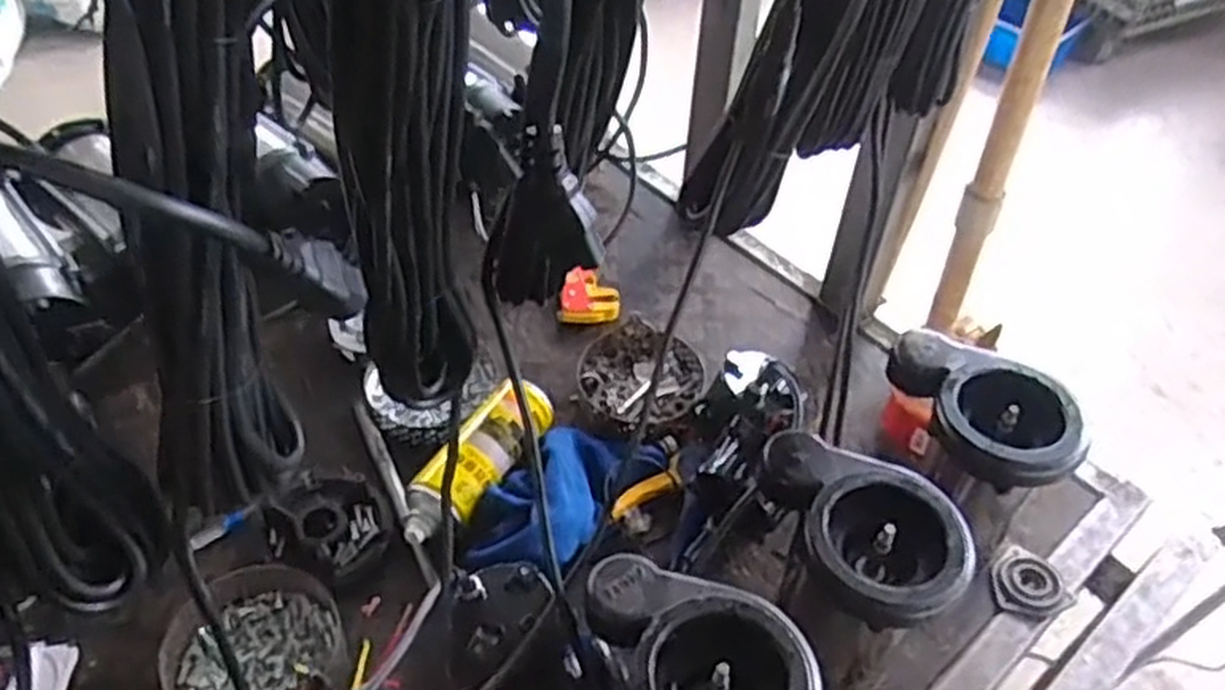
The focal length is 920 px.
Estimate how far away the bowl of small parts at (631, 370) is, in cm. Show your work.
Endpoints: (577, 373), (706, 373)
Actual size ≈ 13.9 cm
Apparent size = 706 - 577 = 129 px
Distance = focal length × actual size / apparent size = 920 × 13.9 / 129 = 99.1 cm
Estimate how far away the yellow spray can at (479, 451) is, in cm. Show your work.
Endpoints: (541, 388), (406, 538)
Actual size ≈ 19.0 cm
Apparent size = √((541 - 406)² + (538 - 388)²) = 202 px
Distance = focal length × actual size / apparent size = 920 × 19.0 / 202 = 86.5 cm
